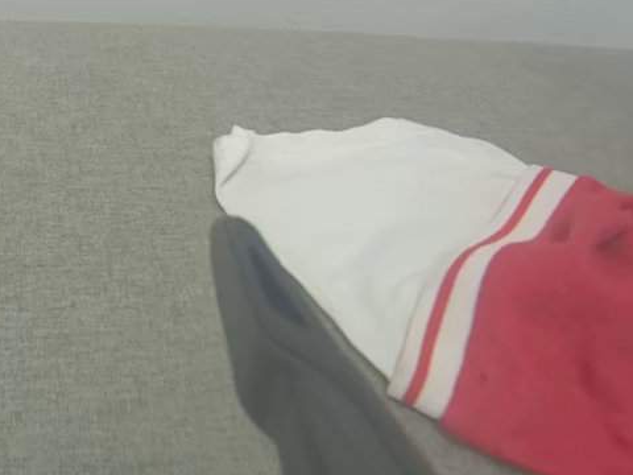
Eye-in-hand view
Question: Judging by depth only, is point x=198, y=79 nearer to the viewer than point x=352, y=276?
Answer: no

Question: Point x=396, y=313 or point x=437, y=157, farther from camera?
Answer: point x=437, y=157

Question: How distant is point x=396, y=313 from point x=524, y=85, in cm? Leave out the unit.
Answer: 25.4

Question: What is the depth value of point x=156, y=207, in cm? Leave out the unit.
Answer: 25.2

Question: Between point x=567, y=273 and point x=524, y=85, which is nearer the lens?
Answer: point x=567, y=273

Question: Between point x=198, y=79 and point x=437, y=157, what's the distance, in cm? Leave out the unit.
Answer: 12.9

